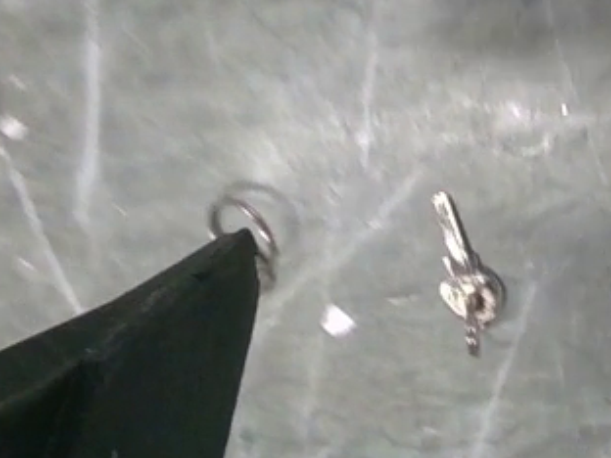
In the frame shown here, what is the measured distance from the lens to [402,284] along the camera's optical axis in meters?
0.23

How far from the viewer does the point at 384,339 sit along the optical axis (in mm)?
236

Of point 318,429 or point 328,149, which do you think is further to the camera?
point 318,429

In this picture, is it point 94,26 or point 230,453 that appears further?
point 230,453

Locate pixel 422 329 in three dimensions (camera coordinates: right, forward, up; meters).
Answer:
(0.032, 0.229, -0.027)

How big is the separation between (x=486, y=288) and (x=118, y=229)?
10.8 centimetres

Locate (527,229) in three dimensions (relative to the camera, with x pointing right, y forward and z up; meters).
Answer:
(0.054, 0.201, 0.000)

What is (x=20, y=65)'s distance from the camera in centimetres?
24.2

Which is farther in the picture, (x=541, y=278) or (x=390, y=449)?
(x=390, y=449)

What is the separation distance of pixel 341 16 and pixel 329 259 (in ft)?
0.22

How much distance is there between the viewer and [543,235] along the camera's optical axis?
200 mm

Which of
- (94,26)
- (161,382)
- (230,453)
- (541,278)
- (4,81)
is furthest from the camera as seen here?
(230,453)

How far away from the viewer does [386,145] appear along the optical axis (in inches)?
8.12

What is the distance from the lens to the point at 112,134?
241mm

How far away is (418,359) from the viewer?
0.23 m

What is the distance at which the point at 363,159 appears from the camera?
8.29 inches

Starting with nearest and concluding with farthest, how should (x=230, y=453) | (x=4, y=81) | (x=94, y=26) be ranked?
(x=94, y=26) → (x=4, y=81) → (x=230, y=453)

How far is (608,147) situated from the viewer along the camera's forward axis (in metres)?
0.18

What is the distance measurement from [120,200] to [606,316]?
0.449 ft

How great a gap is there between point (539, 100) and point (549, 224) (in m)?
0.03

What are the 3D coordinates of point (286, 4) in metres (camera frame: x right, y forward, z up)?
(-0.004, 0.199, 0.053)

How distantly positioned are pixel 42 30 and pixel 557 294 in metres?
0.15

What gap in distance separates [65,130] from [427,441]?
13.4cm
